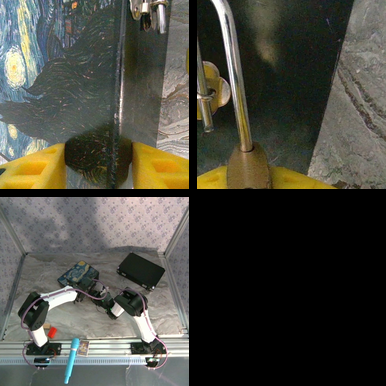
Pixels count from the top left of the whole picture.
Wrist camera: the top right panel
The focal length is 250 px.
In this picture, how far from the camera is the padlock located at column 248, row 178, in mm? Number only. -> 77
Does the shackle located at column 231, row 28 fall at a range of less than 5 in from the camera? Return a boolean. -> True
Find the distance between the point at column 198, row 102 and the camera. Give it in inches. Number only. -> 3.6
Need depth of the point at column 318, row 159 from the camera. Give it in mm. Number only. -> 125
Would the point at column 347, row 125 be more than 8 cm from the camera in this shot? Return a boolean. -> True
